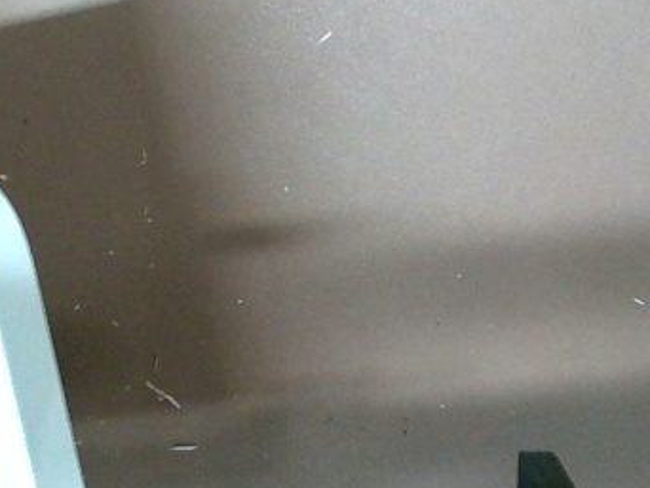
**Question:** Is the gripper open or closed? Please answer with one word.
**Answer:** Unclear

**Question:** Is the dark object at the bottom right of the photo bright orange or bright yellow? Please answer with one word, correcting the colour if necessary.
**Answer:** Black

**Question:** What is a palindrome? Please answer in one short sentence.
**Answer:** A palindrome is a word or phrase that reads the same forwards and backwards.

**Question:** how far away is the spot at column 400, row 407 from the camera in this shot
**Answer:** 27.4cm, roughly.

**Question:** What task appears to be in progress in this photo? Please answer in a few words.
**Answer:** No clear task is visible.

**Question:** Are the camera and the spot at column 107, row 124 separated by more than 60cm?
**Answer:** No.

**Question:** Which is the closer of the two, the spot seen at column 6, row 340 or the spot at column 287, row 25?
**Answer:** The spot seen at column 6, row 340 is closer.

